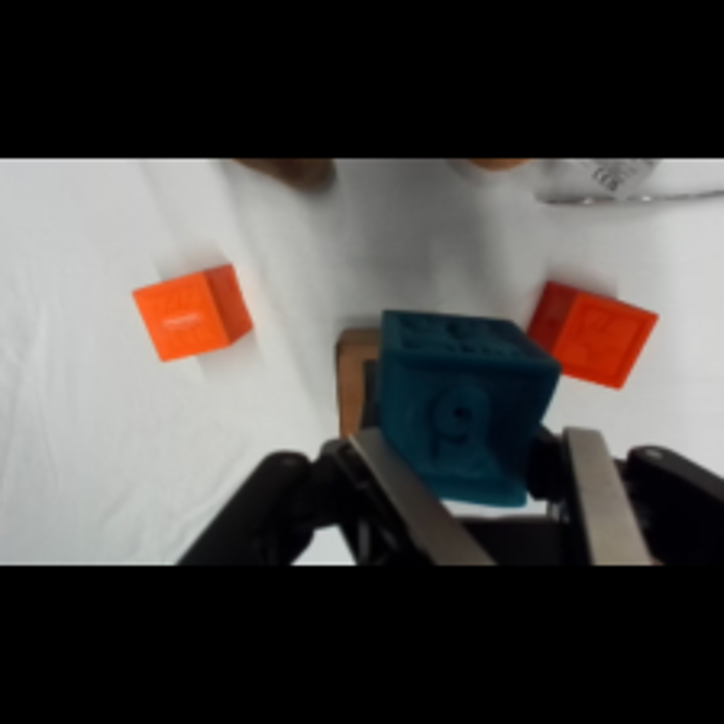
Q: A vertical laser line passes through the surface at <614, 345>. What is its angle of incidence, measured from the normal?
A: 1 deg.
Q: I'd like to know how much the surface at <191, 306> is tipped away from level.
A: 3 deg.
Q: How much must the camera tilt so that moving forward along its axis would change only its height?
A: 18 deg.
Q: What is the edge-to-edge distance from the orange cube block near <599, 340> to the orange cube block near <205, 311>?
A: 8.4in.
